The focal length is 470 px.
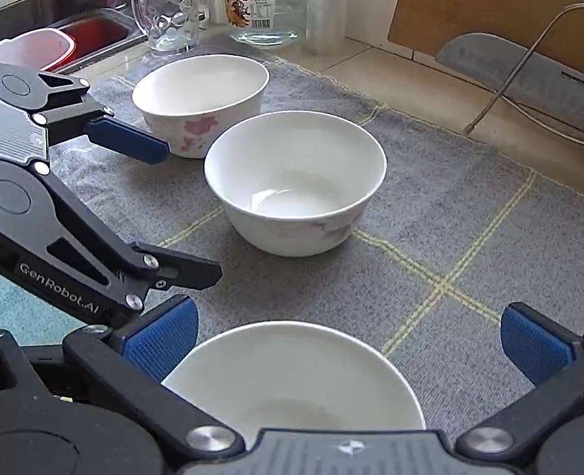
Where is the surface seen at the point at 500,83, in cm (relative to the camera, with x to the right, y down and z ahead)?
(18.3, -13.5, 37.2)

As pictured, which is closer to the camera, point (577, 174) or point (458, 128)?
point (577, 174)

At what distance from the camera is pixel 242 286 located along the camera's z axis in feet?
0.950

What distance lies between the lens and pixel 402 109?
436 mm

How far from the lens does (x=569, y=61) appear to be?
1.066ft

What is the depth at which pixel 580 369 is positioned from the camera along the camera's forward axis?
71 millimetres

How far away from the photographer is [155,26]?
501mm

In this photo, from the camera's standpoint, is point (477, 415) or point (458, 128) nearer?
point (477, 415)

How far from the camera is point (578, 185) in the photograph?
35.1cm

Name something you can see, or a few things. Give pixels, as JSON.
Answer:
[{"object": "flowered bowl", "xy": [203, 101]}, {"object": "sink", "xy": [70, 31]}, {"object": "glass mug", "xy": [168, 12]}]

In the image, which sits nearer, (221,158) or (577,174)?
(221,158)

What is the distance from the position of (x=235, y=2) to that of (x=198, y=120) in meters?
0.262

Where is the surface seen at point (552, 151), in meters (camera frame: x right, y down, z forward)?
(0.241, -0.077, 0.386)

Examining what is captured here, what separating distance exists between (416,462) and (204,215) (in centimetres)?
29.8

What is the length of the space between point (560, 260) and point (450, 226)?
0.085m

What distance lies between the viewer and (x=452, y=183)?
1.150 ft

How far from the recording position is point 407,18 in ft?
1.337

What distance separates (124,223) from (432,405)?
0.781ft
